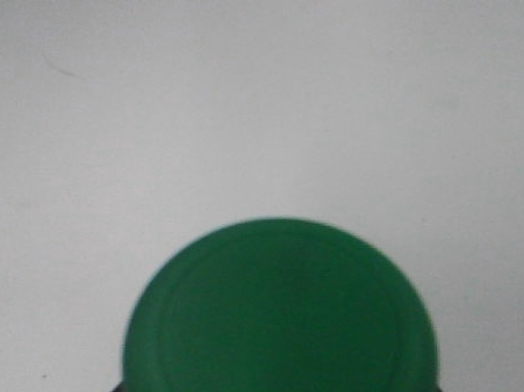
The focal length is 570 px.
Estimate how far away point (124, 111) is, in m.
0.218
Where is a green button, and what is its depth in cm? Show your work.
Location: (281, 362)
Edges: (123, 366), (436, 366)
Size in the image = 436 - 123 = 313 px
Actual size ≈ 4.0 cm
Depth = focal length * actual size / size in the image = 570 * 4.0 / 313 = 7.3 cm
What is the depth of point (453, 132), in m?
0.214
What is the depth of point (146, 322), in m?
0.074
